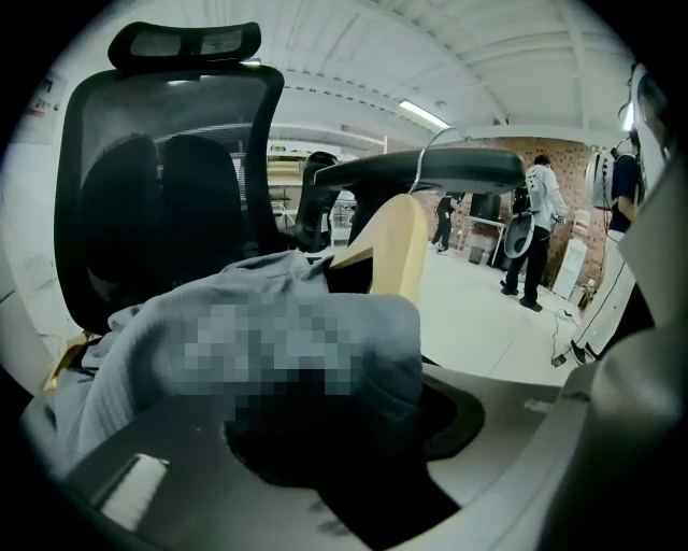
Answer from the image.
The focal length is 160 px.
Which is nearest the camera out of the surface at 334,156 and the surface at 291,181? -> The surface at 334,156
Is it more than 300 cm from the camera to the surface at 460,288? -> No
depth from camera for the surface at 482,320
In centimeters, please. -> 99.7 cm
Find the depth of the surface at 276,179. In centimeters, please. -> 185.9 cm
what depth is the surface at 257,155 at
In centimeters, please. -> 23.9 cm
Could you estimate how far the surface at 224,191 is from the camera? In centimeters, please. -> 22.1 cm
